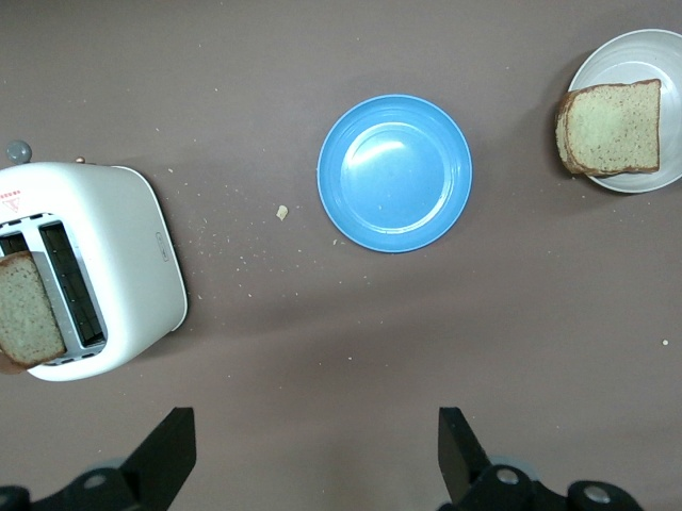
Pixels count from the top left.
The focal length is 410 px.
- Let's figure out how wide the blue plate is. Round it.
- about 20 centimetres
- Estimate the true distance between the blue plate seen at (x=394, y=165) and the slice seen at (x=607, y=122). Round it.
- about 27 centimetres
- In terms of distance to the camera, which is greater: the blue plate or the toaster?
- the blue plate
